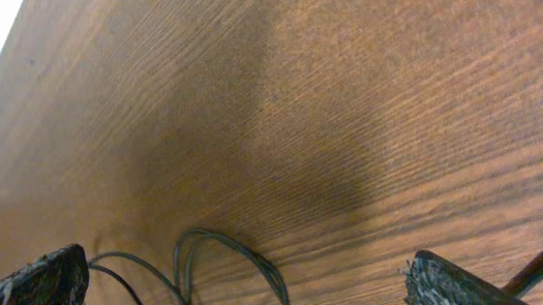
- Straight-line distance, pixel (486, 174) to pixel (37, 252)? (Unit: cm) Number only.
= 49.1
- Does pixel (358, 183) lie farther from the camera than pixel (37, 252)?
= No.
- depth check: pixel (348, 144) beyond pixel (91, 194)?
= No.
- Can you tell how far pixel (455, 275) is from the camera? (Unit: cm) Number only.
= 7.9
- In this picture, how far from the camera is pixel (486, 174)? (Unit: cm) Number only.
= 14.4
